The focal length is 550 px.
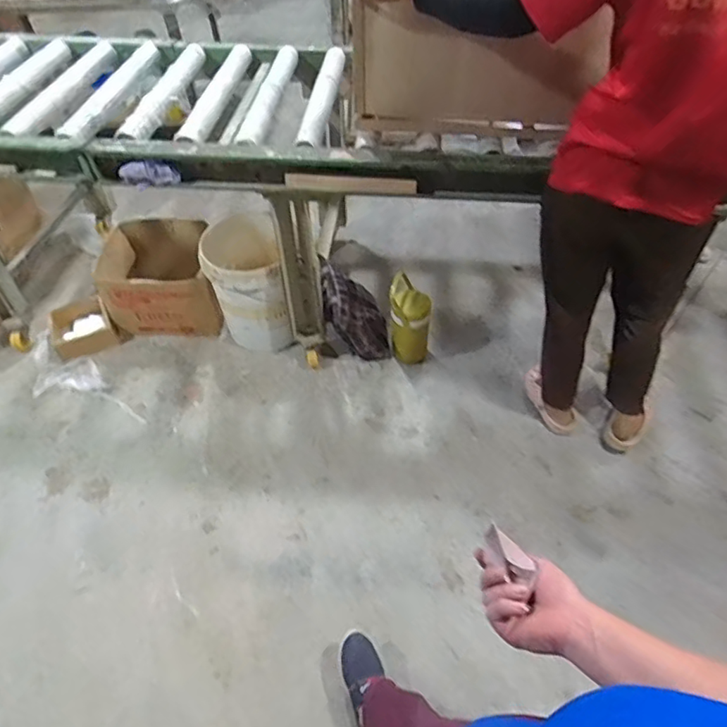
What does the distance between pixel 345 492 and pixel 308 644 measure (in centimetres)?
38.6

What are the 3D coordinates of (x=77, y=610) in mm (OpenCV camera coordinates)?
(-682, 590, 1340)

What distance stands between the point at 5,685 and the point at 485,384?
1.42 m

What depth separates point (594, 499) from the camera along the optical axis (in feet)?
4.87

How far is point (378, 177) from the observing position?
4.127ft

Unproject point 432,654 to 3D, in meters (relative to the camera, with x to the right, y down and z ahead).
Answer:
(0.158, 0.662, 1.258)

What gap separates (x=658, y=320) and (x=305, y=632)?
3.775 ft

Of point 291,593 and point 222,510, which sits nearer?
point 291,593

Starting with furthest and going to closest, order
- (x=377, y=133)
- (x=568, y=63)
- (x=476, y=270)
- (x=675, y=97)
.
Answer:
(x=476, y=270) > (x=377, y=133) > (x=568, y=63) > (x=675, y=97)

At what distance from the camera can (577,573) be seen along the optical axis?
54.25 inches

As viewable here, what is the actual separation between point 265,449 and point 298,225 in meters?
0.65

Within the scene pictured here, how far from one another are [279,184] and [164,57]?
2.447ft

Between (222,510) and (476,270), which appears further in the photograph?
(476,270)

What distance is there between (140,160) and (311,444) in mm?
873

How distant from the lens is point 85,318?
191.1cm

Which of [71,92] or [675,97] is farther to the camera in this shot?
[71,92]

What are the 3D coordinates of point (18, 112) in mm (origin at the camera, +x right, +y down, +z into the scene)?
(-941, -686, 1510)

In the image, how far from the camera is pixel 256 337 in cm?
179.9

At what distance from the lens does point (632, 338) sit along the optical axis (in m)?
1.43

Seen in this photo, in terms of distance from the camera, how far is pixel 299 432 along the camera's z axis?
165.2cm

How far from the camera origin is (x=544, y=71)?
1.09 metres

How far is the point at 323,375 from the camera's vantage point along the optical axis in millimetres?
1783

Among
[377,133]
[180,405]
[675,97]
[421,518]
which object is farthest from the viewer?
[180,405]
